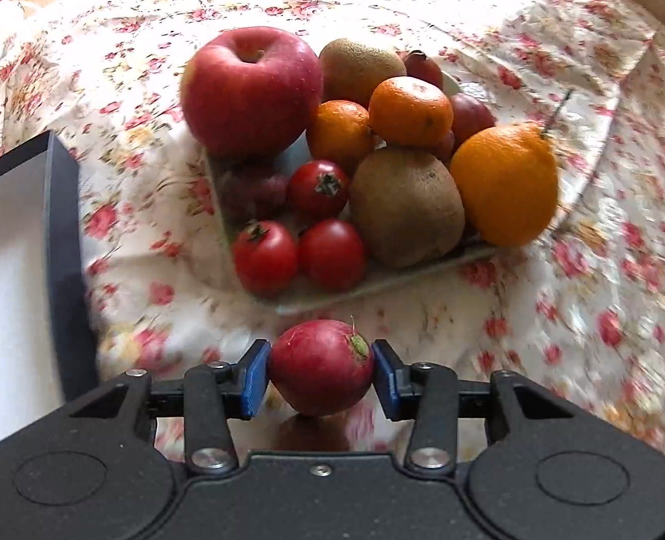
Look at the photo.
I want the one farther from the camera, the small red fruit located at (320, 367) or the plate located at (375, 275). plate
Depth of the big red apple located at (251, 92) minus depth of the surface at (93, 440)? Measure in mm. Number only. 90
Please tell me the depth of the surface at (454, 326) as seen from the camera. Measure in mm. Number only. 191
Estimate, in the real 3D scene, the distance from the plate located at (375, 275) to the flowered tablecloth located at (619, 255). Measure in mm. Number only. 187
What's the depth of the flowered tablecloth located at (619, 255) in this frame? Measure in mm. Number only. 211
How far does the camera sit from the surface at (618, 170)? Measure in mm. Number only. 247
